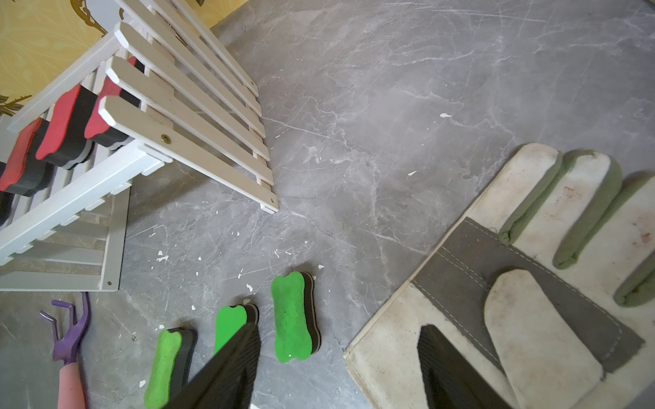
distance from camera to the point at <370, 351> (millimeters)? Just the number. 197
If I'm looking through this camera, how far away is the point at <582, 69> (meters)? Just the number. 0.210
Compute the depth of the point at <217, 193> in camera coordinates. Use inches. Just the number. 12.9
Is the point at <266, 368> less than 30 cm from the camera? Yes
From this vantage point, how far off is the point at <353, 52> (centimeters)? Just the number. 31.6
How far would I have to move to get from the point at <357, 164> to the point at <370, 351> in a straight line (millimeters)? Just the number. 173
